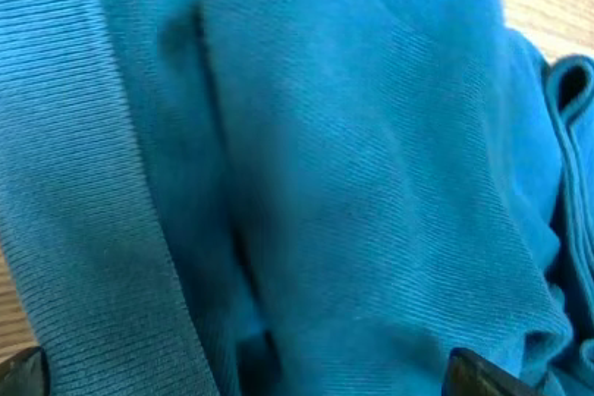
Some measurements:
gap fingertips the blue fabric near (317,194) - 4.2 cm
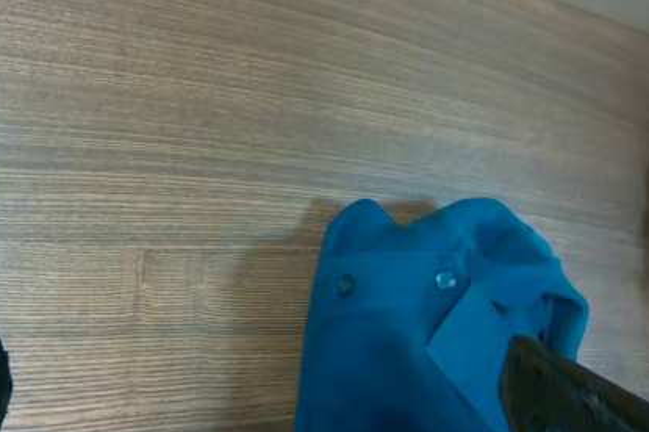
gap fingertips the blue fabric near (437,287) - 25.1 cm
